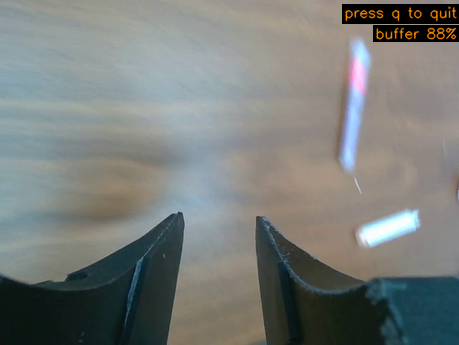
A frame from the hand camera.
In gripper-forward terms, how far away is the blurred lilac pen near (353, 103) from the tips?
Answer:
158 mm.
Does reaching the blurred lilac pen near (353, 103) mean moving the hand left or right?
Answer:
Right.
